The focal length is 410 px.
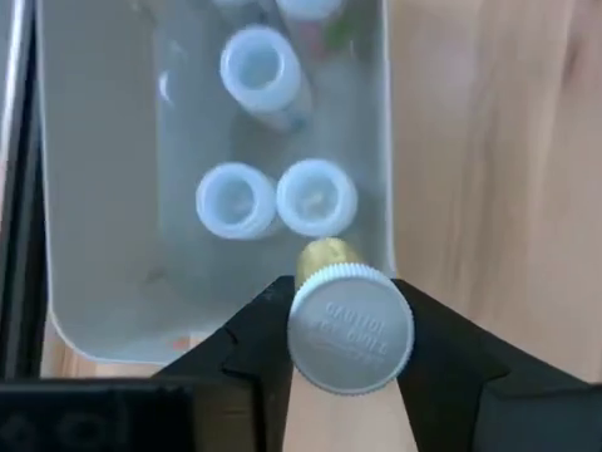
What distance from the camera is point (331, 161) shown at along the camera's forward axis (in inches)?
9.13

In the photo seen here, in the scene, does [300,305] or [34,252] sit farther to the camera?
[34,252]

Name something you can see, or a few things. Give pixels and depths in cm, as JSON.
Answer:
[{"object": "small white pill bottle", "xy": [349, 329], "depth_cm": 7.8}, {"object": "basket", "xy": [93, 188], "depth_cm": 18.8}, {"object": "white cap", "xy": [351, 358], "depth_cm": 7.8}]

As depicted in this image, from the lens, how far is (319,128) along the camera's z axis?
0.23 m

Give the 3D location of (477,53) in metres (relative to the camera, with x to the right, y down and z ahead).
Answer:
(0.097, -0.094, 0.220)

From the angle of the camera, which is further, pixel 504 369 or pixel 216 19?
pixel 216 19

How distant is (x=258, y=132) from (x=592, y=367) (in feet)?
0.74

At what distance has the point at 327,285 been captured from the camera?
0.257 ft

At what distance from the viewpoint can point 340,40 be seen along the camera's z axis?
21.9cm

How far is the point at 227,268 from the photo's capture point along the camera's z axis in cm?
23.9

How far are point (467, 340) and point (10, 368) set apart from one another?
0.955 ft

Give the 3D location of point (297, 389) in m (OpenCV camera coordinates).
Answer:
(-0.002, 0.097, 0.239)

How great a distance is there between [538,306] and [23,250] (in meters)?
0.30

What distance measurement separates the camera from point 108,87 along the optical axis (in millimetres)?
198

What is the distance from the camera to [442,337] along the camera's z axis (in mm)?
72

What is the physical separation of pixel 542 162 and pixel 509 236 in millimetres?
43

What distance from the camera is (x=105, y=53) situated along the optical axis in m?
0.20

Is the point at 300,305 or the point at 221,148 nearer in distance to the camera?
the point at 300,305
